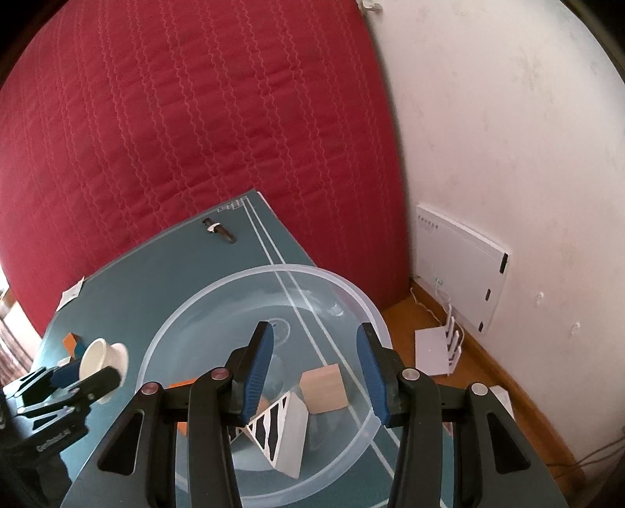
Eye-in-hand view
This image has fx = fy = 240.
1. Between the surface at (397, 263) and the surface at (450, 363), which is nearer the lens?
The surface at (450, 363).
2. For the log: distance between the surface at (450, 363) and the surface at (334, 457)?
87.7 centimeters.
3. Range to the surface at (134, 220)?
54.4 centimeters.
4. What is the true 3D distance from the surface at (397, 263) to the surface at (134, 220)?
97.7 centimeters.
